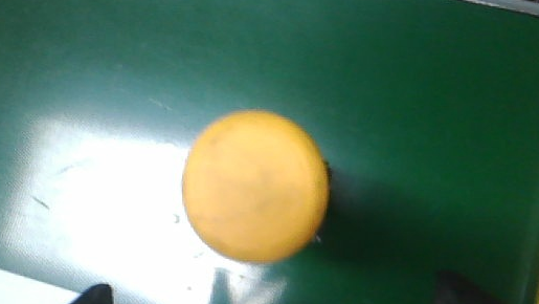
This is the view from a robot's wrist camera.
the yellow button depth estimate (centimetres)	11.3
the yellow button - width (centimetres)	3.3
